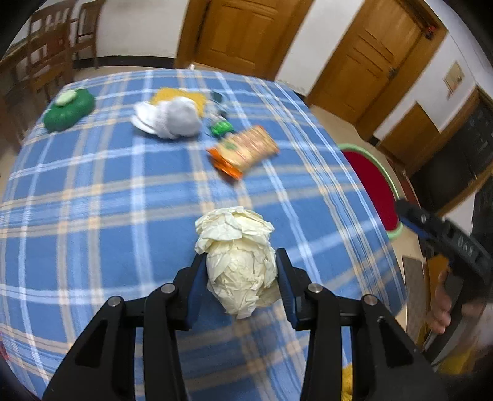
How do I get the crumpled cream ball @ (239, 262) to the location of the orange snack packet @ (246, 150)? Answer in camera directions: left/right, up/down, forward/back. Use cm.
right: 0.6 / up: 9.1 / forward: 10.8
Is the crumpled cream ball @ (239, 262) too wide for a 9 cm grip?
Nope
